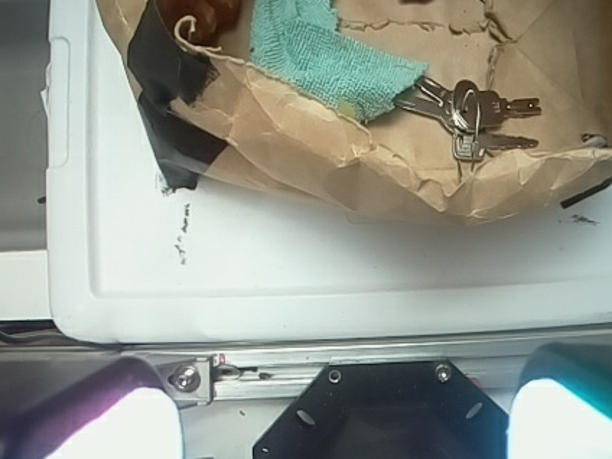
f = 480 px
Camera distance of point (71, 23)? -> ~29.5 centimeters.
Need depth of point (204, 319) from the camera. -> ~28.2 centimeters.
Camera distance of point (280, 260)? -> ~28.2 centimeters.
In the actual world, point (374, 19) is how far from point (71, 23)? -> ~19.1 centimeters.
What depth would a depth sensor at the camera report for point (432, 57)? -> ~28.8 centimeters.
